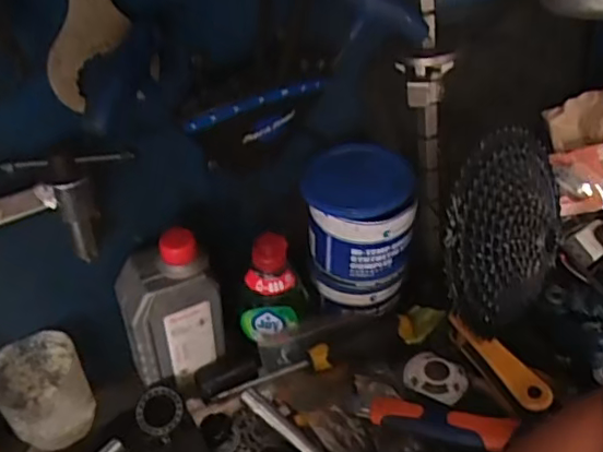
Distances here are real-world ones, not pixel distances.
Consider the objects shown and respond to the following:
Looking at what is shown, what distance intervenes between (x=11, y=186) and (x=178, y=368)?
0.226 metres

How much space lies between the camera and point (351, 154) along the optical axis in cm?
61.2

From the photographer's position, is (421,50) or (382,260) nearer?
(421,50)

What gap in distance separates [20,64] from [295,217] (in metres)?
0.327

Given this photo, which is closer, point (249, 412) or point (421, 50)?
point (421, 50)

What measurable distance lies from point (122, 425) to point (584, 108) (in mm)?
618

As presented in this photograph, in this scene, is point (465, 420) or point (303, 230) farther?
point (303, 230)

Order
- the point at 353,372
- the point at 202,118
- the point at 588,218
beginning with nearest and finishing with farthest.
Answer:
the point at 202,118, the point at 353,372, the point at 588,218

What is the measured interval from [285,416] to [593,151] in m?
0.456

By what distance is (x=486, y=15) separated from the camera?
0.643 metres

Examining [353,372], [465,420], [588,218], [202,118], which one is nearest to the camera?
[202,118]

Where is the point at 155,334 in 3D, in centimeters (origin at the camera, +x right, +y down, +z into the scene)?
(-12.5, 9.4, 56.3)

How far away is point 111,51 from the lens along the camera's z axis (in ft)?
1.490

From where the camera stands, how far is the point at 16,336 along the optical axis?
564 millimetres

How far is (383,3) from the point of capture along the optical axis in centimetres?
51.7

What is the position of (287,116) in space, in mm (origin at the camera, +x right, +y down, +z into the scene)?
(-11, -91, 532)

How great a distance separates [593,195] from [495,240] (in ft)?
0.779

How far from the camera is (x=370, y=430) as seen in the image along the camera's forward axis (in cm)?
59.2

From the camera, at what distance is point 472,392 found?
0.618 meters

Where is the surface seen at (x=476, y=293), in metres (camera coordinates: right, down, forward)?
(0.154, 0.059, 0.558)

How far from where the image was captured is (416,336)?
2.122 ft

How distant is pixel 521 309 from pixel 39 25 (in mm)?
486

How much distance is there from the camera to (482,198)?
1.789ft
